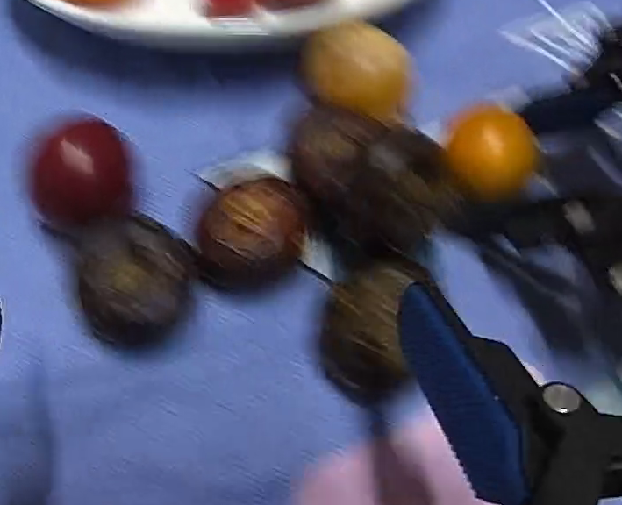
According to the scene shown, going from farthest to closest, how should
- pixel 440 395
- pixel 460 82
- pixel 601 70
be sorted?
pixel 460 82, pixel 601 70, pixel 440 395

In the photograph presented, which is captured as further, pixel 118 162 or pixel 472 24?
pixel 472 24

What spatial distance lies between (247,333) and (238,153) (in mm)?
71

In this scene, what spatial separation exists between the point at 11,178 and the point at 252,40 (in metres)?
0.11

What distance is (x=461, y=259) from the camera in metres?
0.19

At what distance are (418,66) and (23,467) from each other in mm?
221

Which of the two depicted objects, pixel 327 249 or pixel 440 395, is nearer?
pixel 440 395

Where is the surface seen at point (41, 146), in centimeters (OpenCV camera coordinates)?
(-8.7, -3.2, 15.6)

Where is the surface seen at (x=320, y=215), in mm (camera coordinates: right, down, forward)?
(3, -13, 190)

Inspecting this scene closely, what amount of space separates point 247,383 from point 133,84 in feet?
0.45

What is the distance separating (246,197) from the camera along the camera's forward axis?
0.551 feet

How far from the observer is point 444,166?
173mm

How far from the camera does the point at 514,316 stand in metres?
0.18

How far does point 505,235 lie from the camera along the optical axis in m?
0.18

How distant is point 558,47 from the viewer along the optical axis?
24.4 centimetres

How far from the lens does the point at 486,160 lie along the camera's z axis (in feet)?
0.56

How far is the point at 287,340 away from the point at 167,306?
0.131 ft

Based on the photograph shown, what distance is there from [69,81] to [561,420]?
22.4cm

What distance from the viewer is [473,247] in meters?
0.19

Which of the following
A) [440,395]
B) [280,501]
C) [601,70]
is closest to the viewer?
[440,395]

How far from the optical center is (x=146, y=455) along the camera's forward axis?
149 mm

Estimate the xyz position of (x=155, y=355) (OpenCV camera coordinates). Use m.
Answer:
(-0.047, 0.034, 0.163)

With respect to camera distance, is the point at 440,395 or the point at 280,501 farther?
the point at 280,501
